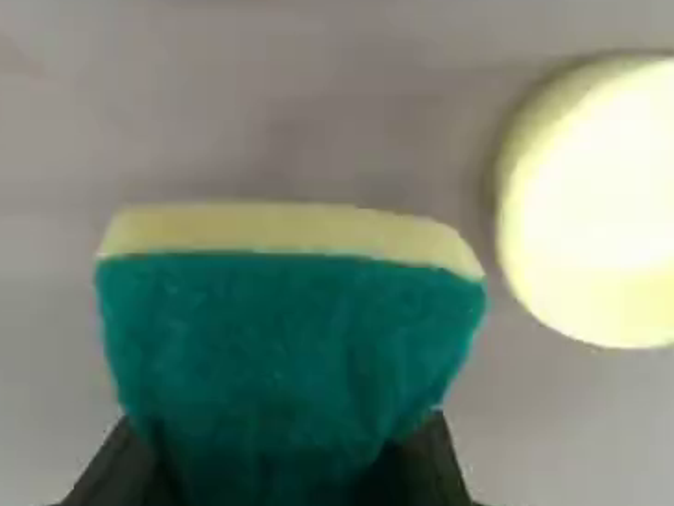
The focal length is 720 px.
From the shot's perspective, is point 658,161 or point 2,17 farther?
point 658,161

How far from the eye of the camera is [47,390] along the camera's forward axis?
33.2cm

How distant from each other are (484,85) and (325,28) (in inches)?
2.60

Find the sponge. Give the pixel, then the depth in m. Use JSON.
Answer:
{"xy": [288, 364], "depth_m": 0.118}

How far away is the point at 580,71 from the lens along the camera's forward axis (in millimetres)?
274

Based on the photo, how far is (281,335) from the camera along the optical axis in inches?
4.58

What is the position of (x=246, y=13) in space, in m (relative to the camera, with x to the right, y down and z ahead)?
(-0.033, -0.086, 0.252)

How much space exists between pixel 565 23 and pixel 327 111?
0.096 m

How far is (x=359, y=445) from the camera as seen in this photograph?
0.409ft

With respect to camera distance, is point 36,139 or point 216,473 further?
point 36,139

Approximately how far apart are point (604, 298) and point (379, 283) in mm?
211

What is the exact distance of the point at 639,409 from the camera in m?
0.373

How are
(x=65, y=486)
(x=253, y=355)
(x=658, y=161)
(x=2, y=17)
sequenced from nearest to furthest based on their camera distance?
(x=253, y=355) → (x=2, y=17) → (x=658, y=161) → (x=65, y=486)

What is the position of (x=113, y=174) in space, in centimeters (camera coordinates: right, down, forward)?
(-8.8, -3.1, 27.9)

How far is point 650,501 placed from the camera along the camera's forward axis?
1.350 feet

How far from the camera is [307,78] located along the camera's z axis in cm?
26.6

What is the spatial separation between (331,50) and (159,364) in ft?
0.569

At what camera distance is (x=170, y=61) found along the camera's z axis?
258mm
